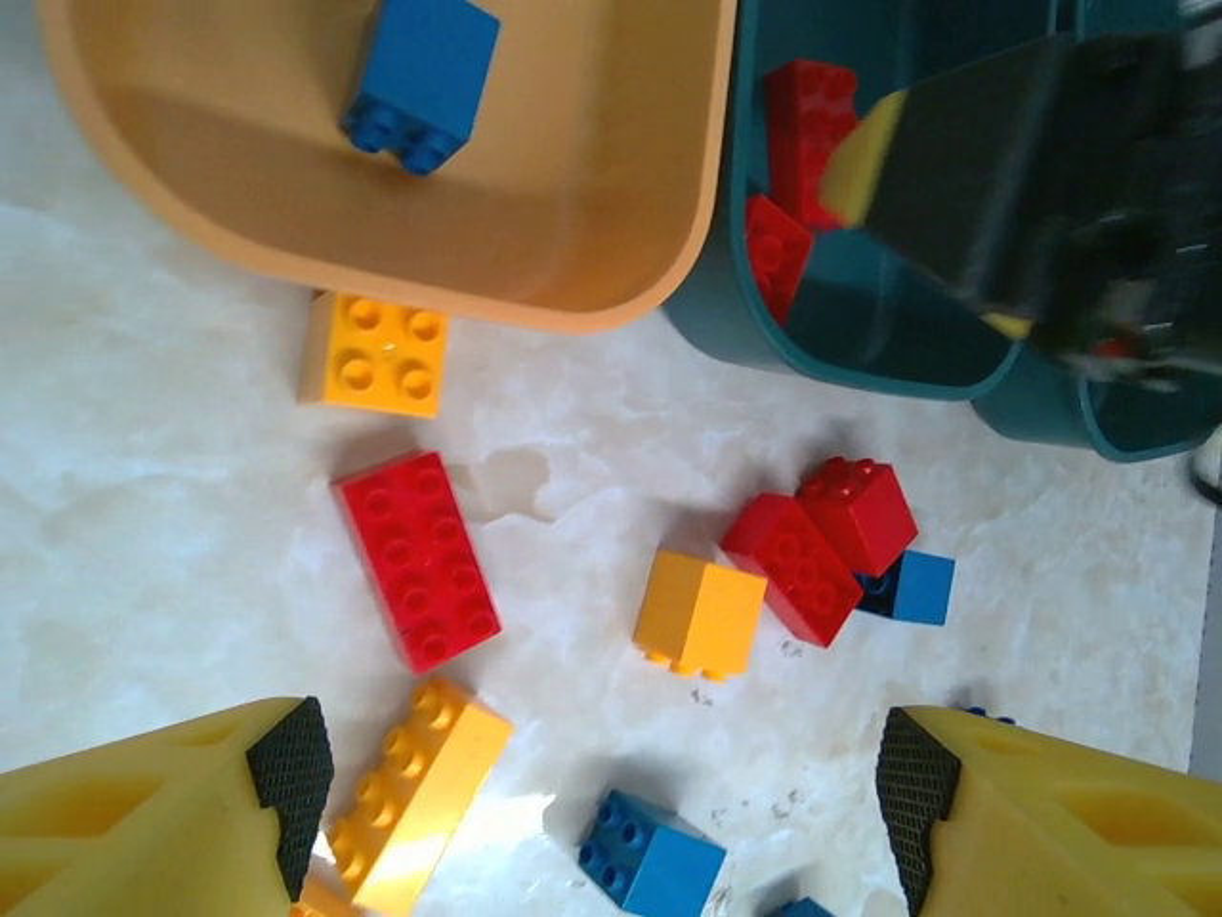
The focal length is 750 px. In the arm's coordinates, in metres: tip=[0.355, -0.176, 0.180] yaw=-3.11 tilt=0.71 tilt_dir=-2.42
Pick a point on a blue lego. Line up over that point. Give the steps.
Blue lego: at (421, 77)
Going straight down, the gripper lands at: (311, 562)
Offset right in the picture ≈ 0.021 m
Offset up in the picture ≈ 0.138 m
Picture right, in the arm's axes = (cos(yaw), sin(yaw)) = (cos(-3.11), sin(-3.11)) = (-1.000, -0.032)
Picture up, in the arm's axes = (-sin(yaw), cos(yaw)) = (0.032, -1.000)
Move = offset right × picture right + offset up × picture up = 0.021 × (-1.000, -0.032) + 0.138 × (0.032, -1.000) = (-0.017, -0.139) m
Target = tip + move = (0.355, -0.176) + (-0.017, -0.139) = (0.338, -0.315) m
Distance to move = √((-0.017)² + (-0.139)²) = 0.140 m
Lined up before moving (within 0.02 m)? 0.140 ≥ 0.02, so no
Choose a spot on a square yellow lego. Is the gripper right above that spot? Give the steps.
Square yellow lego: at (377, 354)
Going straight down, the gripper lands at: (311, 562)
Offset right in the picture ≈ 0.009 m
Offset up in the picture ≈ 0.061 m
Picture right, in the arm's axes = (cos(yaw), sin(yaw)) = (cos(-3.11), sin(-3.11)) = (-1.000, -0.032)
Picture up, in the arm's axes = (-sin(yaw), cos(yaw)) = (0.032, -1.000)
Move = offset right × picture right + offset up × picture up = 0.009 × (-1.000, -0.032) + 0.061 × (0.032, -1.000) = (-0.007, -0.061) m
Target = tip + move = (0.355, -0.176) + (-0.007, -0.061) = (0.348, -0.237) m
Distance to move = √((-0.007)² + (-0.061)²) = 0.061 m
Lined up (within 0.02 m)? 0.061 ≥ 0.02, so no
